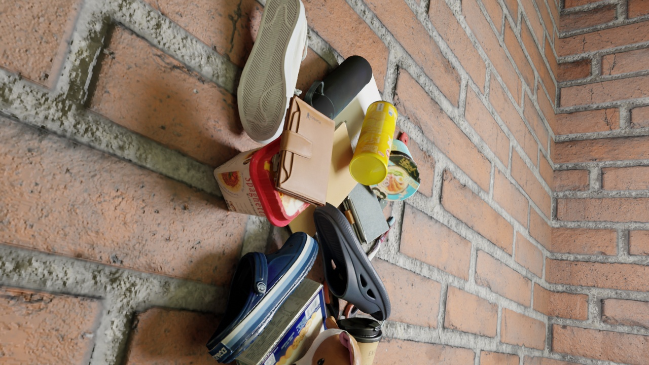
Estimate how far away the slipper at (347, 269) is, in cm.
86.0
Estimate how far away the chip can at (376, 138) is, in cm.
93.2
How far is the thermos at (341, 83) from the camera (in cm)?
86.5
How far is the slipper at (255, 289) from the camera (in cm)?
70.6
